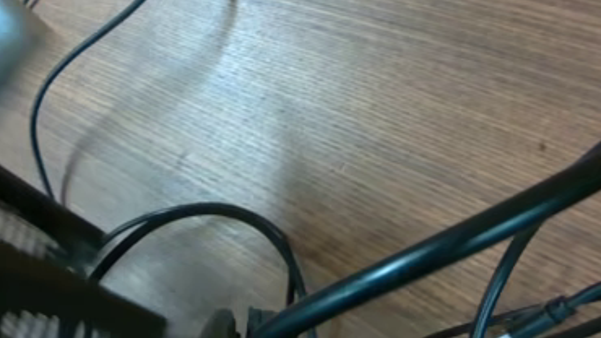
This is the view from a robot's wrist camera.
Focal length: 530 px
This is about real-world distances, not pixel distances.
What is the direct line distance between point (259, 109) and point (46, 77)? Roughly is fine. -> It comes to 165 millimeters.
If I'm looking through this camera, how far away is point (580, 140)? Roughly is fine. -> I'd say 219 millimeters.
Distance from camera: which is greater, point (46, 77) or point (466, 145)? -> Point (46, 77), by depth.
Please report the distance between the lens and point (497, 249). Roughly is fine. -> Maybe 221 millimeters.
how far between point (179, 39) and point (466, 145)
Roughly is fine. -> About 171 millimeters, straight-line.
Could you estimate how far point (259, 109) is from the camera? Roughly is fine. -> Estimated at 273 millimeters.
